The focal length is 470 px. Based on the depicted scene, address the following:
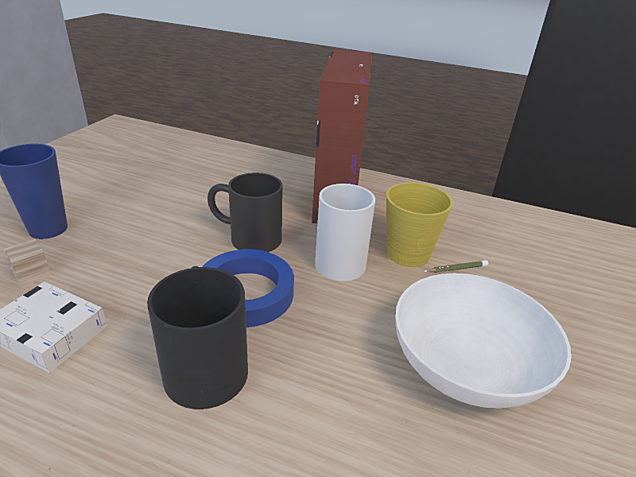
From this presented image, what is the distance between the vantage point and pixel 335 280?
1.914 ft

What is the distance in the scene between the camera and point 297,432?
410mm

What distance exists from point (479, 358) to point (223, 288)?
26.9cm

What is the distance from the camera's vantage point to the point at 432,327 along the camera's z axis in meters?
0.511

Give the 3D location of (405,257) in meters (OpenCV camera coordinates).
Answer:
(0.111, 0.024, 0.604)

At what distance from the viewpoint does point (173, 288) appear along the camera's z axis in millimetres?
428

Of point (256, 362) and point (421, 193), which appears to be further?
point (421, 193)

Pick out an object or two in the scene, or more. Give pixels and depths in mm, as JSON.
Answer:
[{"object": "block", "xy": [28, 261], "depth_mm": 537}, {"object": "box", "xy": [341, 120], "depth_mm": 597}, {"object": "mug", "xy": [343, 231], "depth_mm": 542}]

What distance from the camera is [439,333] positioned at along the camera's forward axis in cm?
51.0

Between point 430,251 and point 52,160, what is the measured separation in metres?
0.483

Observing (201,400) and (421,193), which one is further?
(421,193)

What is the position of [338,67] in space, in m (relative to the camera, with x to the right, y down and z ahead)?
(0.027, -0.226, 0.624)

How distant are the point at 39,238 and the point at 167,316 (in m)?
0.301

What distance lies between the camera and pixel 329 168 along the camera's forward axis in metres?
0.636

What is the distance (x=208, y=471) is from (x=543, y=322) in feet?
1.135

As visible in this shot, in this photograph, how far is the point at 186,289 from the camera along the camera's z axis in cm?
43.8

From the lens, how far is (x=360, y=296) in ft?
1.839

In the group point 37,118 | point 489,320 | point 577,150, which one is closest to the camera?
point 489,320
